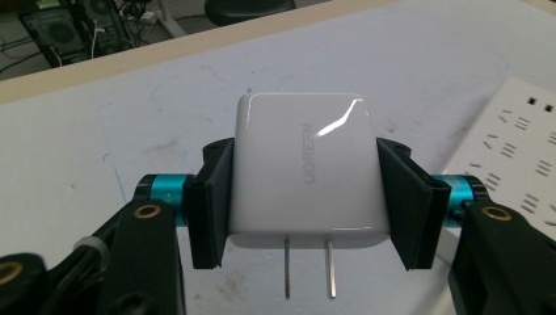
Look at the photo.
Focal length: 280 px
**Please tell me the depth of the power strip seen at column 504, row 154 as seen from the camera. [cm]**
~22cm.

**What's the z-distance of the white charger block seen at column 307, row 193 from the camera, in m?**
~0.09m.

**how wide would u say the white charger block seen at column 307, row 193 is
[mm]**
~50mm.

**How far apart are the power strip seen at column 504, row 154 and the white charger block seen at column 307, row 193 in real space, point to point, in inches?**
~8in.

